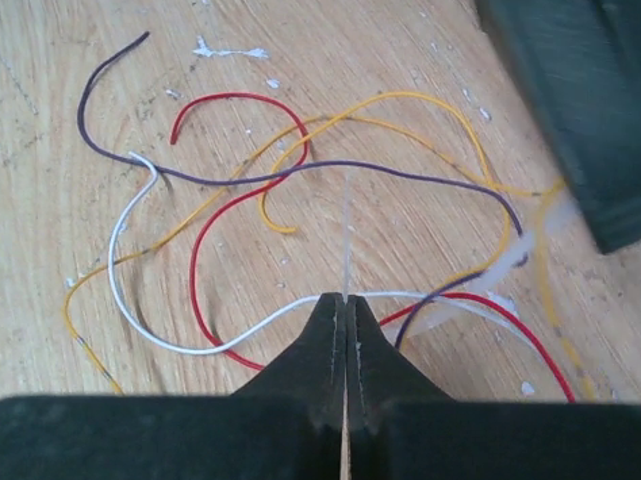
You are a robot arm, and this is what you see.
The distance separating the surface at (469,141) and the surface at (495,231) is roughly 5.3 centimeters.
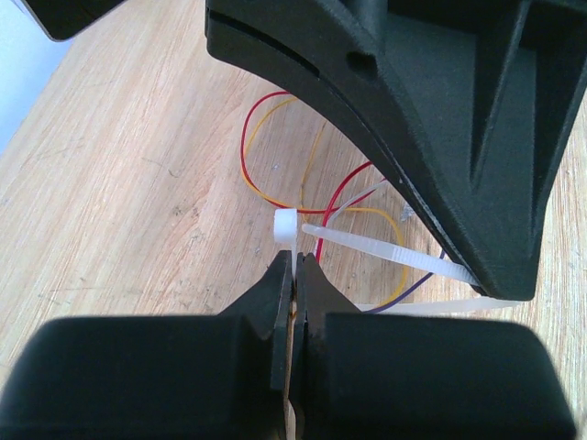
The distance separating the surface at (337,380) and the surface at (97,147) is roughly 43.0 centimeters.
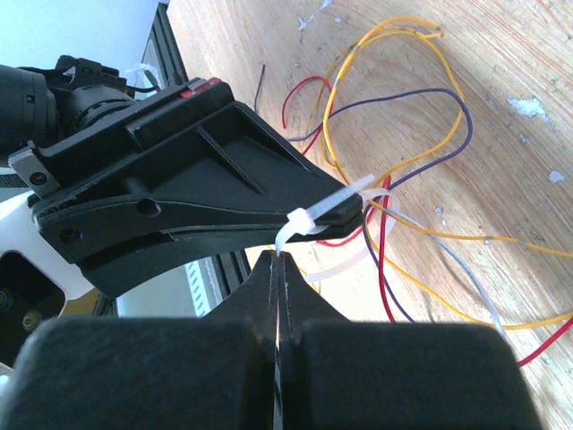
The distance separating the surface at (133,411) and the surface at (389,16) is roughly 25.8 centimeters.
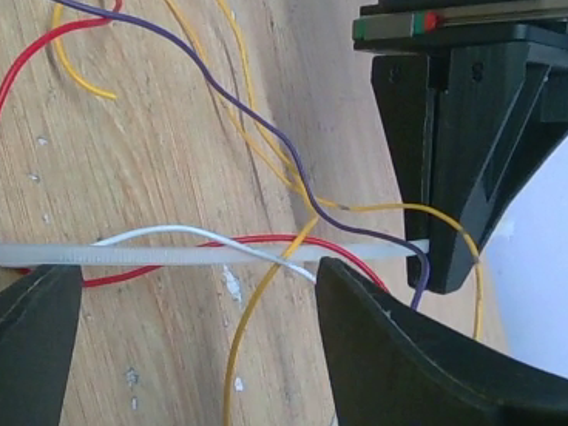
The distance separating the surface at (206,344) and the surface at (266,409) is roughly 4.2 centimeters.
